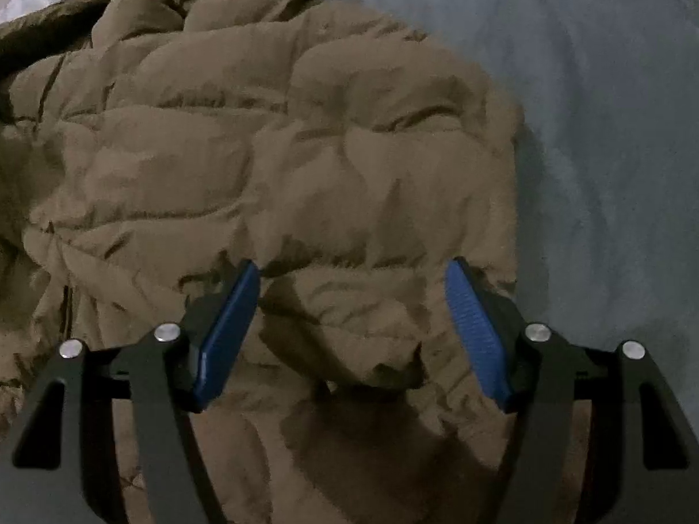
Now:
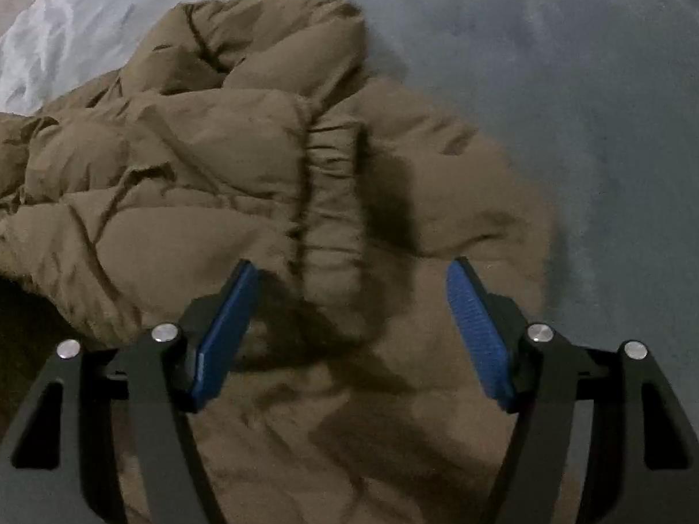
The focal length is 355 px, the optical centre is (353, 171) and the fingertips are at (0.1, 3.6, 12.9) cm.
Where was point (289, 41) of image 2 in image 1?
out of view
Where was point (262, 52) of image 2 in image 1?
out of view
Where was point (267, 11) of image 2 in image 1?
out of view
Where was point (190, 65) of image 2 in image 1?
[154, 8]
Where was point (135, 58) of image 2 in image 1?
[104, 13]
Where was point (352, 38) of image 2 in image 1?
out of view
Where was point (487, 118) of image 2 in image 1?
[442, 33]
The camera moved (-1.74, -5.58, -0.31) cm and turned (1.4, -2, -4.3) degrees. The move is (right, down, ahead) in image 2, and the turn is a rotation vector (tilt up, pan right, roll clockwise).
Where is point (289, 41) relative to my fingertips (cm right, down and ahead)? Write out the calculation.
Match in image 1: out of view, so can't triangulate
Depth ≈ 24.8 cm
Right of the camera ≈ -4.7 cm
Down from the camera ≈ -9.7 cm
From the fingertips = (right, down, depth) - fingertips = (-4.7, -9.7, 24.8) - (0.1, 3.6, 12.9) = (-4.8, -13.3, 11.9) cm
Between the fingers? no
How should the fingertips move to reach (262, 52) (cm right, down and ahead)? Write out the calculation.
Match in image 1: out of view, so can't triangulate
Depth ≈ 25.2 cm
Right of the camera ≈ -6.9 cm
Down from the camera ≈ -9.1 cm
From the fingertips = (right, down, depth) - fingertips = (-6.9, -9.1, 25.2) - (0.1, 3.6, 12.9) = (-7.0, -12.7, 12.3) cm
Between the fingers? no
